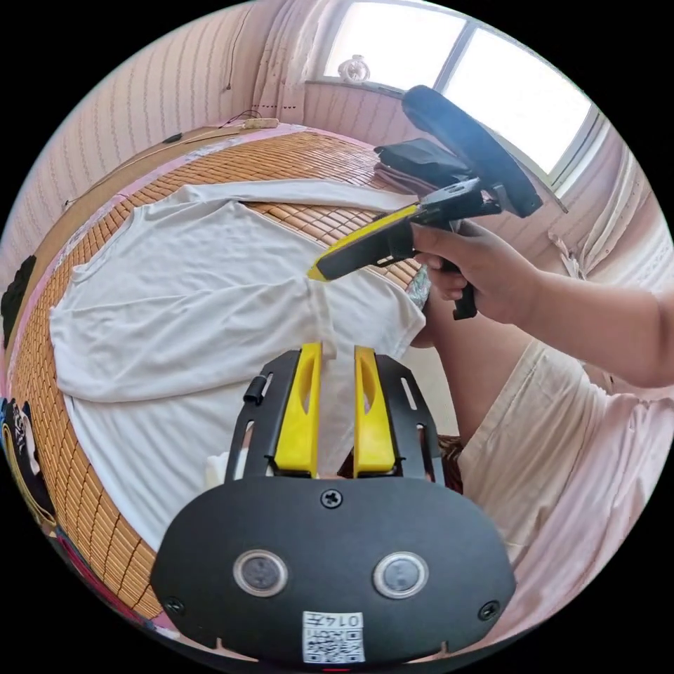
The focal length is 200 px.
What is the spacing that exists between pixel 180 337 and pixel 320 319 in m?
0.166

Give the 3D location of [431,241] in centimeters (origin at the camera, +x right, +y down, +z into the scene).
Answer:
(6.0, -6.8, 11.2)

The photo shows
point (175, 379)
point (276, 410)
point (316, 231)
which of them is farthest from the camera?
point (316, 231)

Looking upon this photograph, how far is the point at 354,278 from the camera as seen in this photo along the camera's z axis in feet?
0.858

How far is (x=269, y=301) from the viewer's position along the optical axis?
0.221m

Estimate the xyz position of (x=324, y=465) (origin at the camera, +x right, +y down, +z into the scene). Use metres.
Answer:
(-0.016, 0.123, 0.183)

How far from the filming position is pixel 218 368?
0.182 metres

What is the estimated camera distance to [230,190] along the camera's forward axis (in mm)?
317

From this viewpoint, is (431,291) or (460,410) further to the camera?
(431,291)

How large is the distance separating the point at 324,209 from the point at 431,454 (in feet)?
1.365

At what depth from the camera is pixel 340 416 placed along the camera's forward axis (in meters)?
0.202

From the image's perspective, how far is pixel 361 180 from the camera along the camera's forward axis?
0.433 metres

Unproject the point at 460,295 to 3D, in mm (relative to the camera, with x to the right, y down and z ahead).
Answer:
(105, -43, 151)

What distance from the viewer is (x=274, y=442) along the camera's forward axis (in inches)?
2.56

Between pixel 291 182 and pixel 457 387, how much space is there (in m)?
0.545

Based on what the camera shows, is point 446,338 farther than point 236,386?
Yes

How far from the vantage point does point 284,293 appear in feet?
0.746

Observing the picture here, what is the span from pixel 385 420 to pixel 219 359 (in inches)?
7.20

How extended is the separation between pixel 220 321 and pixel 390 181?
574 millimetres

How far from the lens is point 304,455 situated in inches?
2.44

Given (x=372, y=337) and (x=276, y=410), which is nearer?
(x=276, y=410)

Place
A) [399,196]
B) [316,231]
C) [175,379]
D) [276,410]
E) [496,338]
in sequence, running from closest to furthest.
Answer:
[276,410], [175,379], [496,338], [316,231], [399,196]

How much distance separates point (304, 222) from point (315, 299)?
0.586 ft
